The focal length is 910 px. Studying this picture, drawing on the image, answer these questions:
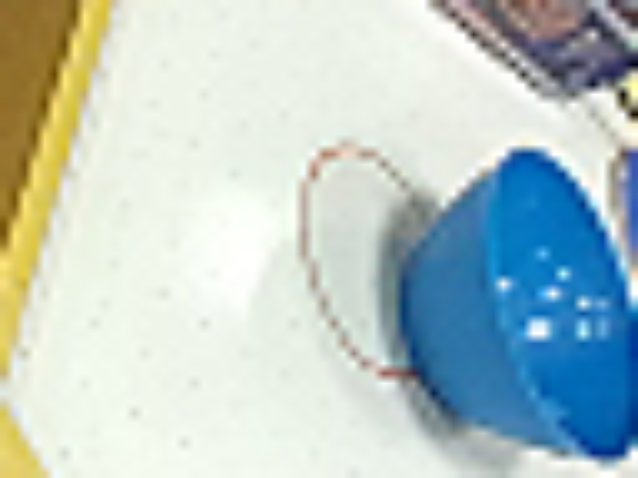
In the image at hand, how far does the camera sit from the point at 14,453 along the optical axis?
0.255m

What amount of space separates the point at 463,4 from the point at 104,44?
0.320m

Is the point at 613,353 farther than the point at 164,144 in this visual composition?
Yes

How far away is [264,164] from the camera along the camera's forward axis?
0.429 metres

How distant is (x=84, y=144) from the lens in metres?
0.340

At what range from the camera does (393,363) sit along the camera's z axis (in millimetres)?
467

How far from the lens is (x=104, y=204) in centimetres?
33.9

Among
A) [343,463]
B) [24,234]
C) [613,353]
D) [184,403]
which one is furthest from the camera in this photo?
[613,353]

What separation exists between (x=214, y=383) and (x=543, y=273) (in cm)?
25.6

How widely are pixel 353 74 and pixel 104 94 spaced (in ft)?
0.638

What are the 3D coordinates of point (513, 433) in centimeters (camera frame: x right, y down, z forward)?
(9.0, 9.3, 45.1)

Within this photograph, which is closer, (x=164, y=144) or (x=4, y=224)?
(x=4, y=224)

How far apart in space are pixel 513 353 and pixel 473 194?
8.1 cm

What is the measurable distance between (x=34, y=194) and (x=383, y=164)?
26.1 cm

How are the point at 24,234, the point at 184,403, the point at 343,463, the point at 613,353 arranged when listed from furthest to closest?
the point at 613,353 > the point at 343,463 > the point at 184,403 > the point at 24,234

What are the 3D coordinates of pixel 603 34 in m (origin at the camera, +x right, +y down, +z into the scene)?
(0.183, -0.135, 0.670)

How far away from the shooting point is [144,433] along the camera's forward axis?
1.053ft

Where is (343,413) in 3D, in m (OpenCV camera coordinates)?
(0.011, 0.081, 0.423)

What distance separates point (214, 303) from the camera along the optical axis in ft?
1.222

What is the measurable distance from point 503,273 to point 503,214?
0.039 m

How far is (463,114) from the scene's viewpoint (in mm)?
619

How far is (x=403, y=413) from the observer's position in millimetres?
462

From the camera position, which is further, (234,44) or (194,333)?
(234,44)
